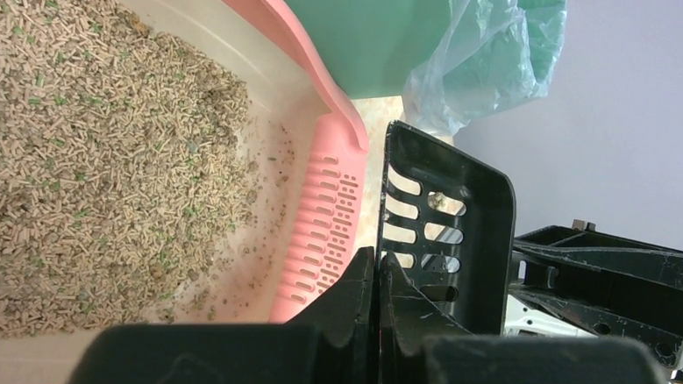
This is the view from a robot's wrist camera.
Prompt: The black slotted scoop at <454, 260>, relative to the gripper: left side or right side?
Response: right

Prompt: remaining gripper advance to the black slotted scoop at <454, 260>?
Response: 3.0 cm

